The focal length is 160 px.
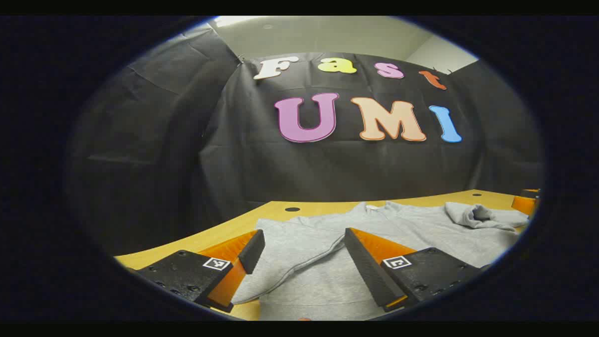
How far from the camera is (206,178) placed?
2.134 ft

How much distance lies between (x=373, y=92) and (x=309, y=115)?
0.355 meters

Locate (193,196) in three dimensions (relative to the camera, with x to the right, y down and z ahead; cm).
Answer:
(-48.8, 14.3, 60.4)

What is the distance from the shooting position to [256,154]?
2.287 ft

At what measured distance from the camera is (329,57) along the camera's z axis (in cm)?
69.7

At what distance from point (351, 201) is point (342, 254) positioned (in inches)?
19.11

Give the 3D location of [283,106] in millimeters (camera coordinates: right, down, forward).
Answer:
(-76, -328, 689)

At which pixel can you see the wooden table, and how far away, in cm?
(221, 236), 27.6 cm

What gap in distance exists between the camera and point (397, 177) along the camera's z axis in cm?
60.9

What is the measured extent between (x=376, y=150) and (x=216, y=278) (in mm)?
697

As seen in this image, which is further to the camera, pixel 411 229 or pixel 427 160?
pixel 427 160

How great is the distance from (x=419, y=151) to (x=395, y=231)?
57.8 cm

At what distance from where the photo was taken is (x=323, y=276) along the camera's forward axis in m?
0.135

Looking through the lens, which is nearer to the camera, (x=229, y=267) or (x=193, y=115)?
(x=229, y=267)

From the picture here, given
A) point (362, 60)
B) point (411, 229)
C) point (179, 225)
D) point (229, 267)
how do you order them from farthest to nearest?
point (362, 60)
point (179, 225)
point (411, 229)
point (229, 267)

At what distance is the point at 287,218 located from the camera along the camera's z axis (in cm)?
43.3

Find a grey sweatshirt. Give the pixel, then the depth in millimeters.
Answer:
(395, 229), 247 millimeters

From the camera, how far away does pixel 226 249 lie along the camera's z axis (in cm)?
9.2

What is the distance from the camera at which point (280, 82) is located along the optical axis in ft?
2.320
